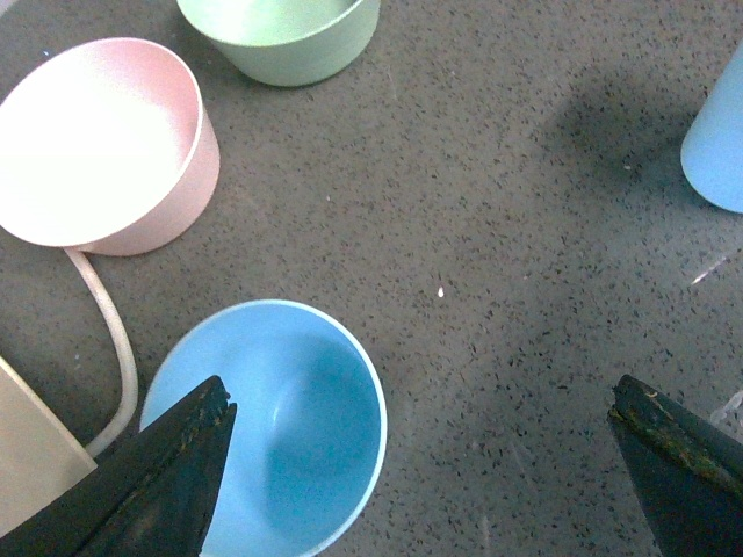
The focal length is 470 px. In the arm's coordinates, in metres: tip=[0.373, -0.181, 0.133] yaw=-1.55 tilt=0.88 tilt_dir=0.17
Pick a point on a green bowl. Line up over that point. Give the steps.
Green bowl: pixel (274, 29)
Going straight down, the gripper lands at: (429, 417)
Offset right in the image ≈ -0.090 m
Offset up in the image ≈ 0.230 m
Image right, in the arm's axes = (cos(yaw), sin(yaw)) = (cos(-1.55), sin(-1.55)) = (0.021, -1.000)
Image up, in the arm's axes = (-sin(yaw), cos(yaw)) = (1.000, 0.021)
Move = offset right × image right + offset up × image up = -0.090 × (0.021, -1.000) + 0.230 × (1.000, 0.021) = (0.228, 0.095) m
Goal = tip + move = (0.373, -0.181) + (0.228, 0.095) = (0.601, -0.086) m
Length of the move = √(0.228² + 0.095²) = 0.247 m
Lined up before moving (within 0.02 m)? 0.247 ≥ 0.02, so no
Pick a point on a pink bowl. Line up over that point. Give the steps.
Pink bowl: pixel (109, 150)
Going straight down, the gripper lands at: (429, 417)
Offset right in the image ≈ -0.188 m
Offset up in the image ≈ 0.152 m
Image right, in the arm's axes = (cos(yaw), sin(yaw)) = (cos(-1.55), sin(-1.55)) = (0.021, -1.000)
Image up, in the arm's axes = (-sin(yaw), cos(yaw)) = (1.000, 0.021)
Move = offset right × image right + offset up × image up = -0.188 × (0.021, -1.000) + 0.152 × (1.000, 0.021) = (0.148, 0.191) m
Goal = tip + move = (0.373, -0.181) + (0.148, 0.191) = (0.521, 0.010) m
Length of the move = √(0.148² + 0.191²) = 0.242 m
Lined up before moving (within 0.02 m)? 0.242 ≥ 0.02, so no
